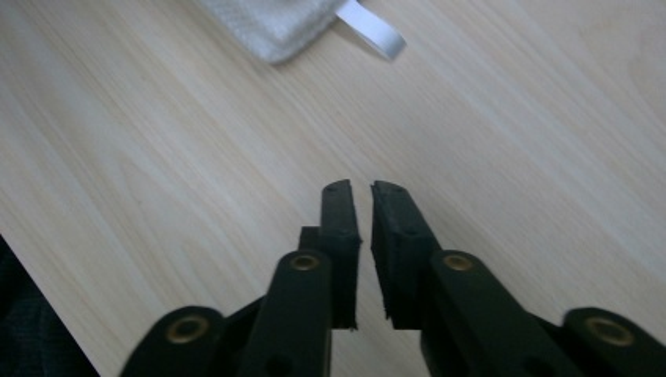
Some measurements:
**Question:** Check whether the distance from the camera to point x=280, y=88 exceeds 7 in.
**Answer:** No

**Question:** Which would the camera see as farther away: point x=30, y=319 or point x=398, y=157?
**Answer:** Point x=30, y=319

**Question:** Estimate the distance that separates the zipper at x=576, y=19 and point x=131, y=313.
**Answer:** Not visible

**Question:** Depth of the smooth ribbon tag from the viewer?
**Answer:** 6 in

